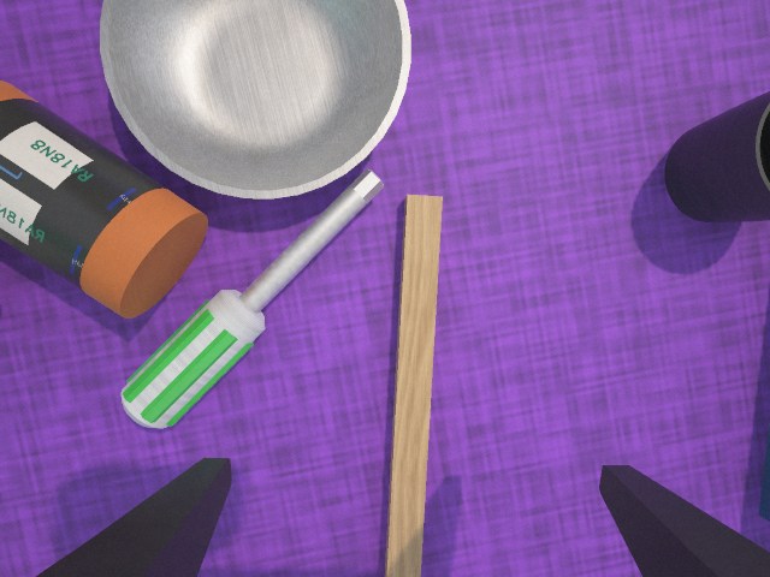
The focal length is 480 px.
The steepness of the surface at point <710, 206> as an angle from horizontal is 87 deg.
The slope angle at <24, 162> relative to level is 18 deg.
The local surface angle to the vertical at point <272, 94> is 90 deg.
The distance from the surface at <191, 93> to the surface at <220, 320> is 3.6 in.
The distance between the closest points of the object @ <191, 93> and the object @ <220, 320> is 0.3 in.
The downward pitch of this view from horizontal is 85 deg.
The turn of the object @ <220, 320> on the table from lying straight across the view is 45 deg.
